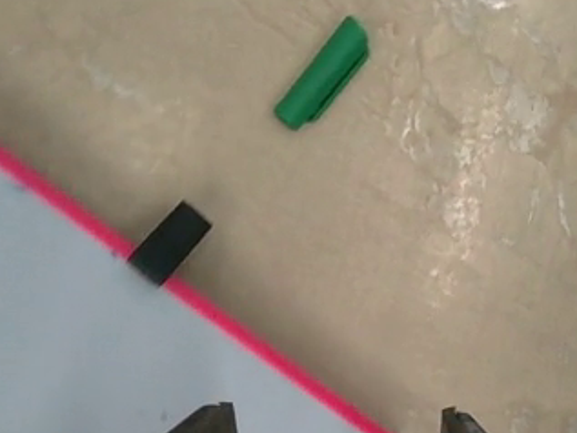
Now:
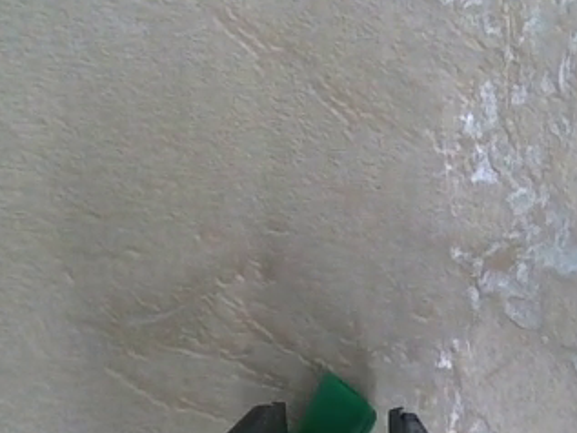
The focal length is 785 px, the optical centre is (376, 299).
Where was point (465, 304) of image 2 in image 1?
[430, 9]
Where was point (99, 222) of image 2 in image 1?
out of view
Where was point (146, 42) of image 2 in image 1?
out of view
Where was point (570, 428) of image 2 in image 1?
[481, 108]
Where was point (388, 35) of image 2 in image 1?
out of view
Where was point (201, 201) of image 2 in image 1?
out of view
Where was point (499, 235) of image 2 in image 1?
out of view
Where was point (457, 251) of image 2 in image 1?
out of view
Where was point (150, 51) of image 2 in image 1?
out of view
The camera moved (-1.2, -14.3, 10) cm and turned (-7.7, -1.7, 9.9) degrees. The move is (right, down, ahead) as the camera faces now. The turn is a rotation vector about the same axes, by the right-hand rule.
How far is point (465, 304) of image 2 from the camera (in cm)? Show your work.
In image 1: (430, 9)
Lens distortion: small
With the camera's turn undone = (430, 9) rotated by (7.7, 1.7, -9.9) degrees = (394, -126)
Disparity in y = -126 − 304 = -430 px
Pixels from centre = -126 − 299 = -425 px
Depth = (focal length × move down − pixels from centre × move ahead) / disparity = (785 × (-14.3) − (-425) × 10) / (-430) = (-11225.5 − (-4250)) / (-430) = -6975.5 / (-430) = 16.2 cm
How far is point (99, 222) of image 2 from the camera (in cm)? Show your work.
In image 1: out of view, so can't triangulate
Depth by eye ≈ 14.2 cm
